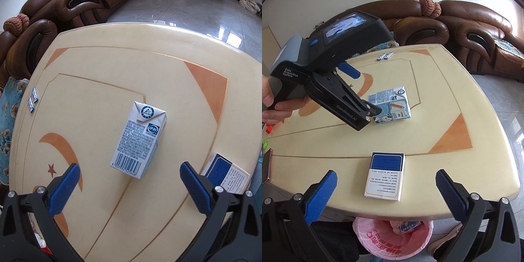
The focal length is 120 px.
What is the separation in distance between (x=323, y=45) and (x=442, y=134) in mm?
256

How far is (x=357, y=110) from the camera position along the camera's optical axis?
13.5 cm

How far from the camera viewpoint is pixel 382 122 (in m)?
0.30

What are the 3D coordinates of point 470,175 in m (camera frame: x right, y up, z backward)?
(0.148, -0.081, -0.192)

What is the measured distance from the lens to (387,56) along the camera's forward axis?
0.53m

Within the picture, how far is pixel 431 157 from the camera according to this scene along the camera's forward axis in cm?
23.0

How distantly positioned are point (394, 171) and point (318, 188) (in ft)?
0.48

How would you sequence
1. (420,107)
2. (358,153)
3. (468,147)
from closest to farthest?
(468,147) < (358,153) < (420,107)

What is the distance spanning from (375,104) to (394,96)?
0.04 meters

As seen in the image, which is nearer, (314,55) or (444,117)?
(314,55)

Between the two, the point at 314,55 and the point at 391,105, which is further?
the point at 391,105

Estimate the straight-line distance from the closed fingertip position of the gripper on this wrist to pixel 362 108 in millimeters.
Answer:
81

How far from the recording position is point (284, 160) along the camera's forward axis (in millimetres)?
305

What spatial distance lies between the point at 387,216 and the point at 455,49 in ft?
4.60

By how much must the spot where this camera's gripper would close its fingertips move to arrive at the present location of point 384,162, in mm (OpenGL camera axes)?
(-8, -16, -91)

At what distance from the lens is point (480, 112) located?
26.3 centimetres

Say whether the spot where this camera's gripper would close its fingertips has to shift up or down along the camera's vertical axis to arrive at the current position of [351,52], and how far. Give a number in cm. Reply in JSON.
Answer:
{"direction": "up", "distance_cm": 11.7}

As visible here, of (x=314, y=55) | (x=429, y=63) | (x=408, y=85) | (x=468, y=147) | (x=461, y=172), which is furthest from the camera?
(x=429, y=63)

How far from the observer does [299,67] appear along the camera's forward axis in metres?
0.07

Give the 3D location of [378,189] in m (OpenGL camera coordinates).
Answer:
(-0.024, -0.099, -0.192)

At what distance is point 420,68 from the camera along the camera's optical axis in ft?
1.38

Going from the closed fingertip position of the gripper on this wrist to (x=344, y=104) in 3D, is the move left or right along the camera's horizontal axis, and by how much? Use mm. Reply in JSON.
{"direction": "left", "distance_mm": 42}

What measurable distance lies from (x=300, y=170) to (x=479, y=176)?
439mm

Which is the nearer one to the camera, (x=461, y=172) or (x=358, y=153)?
(x=461, y=172)

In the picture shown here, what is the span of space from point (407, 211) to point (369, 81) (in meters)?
0.42

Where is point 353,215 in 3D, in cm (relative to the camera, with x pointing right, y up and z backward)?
(-7.9, -17.4, -20.3)

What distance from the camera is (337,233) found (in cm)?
27.8
